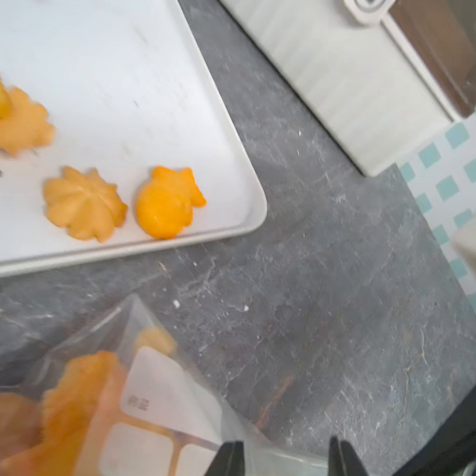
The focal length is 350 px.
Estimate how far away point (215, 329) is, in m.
0.226
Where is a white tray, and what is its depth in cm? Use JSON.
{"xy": [83, 33], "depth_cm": 25.1}
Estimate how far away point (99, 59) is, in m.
0.250
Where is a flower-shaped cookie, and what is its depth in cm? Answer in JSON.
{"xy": [86, 205], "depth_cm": 19.0}
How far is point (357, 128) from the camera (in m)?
0.427
